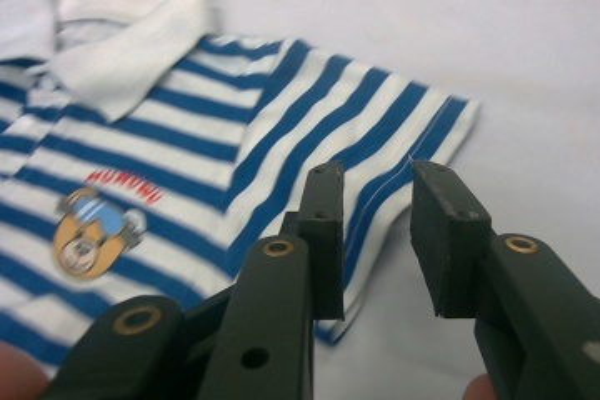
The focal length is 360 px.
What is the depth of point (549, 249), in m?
0.072
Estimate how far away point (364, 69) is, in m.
0.168
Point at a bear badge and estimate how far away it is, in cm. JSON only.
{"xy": [87, 234], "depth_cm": 14.7}
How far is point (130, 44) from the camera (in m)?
0.179
